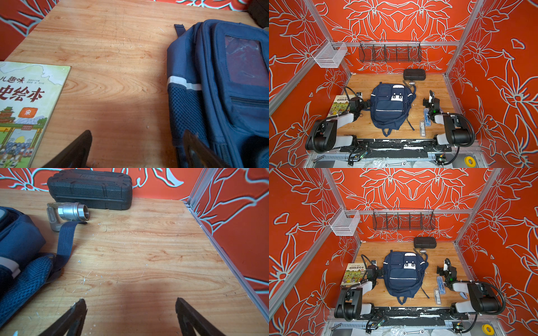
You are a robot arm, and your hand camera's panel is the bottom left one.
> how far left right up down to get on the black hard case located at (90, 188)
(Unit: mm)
113 mm to the left, then 111 mm up
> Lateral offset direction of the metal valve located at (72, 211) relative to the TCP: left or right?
left
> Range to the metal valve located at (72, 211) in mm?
~239 mm
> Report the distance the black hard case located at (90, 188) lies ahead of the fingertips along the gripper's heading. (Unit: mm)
~250 mm
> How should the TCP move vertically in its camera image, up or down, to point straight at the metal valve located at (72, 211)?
up
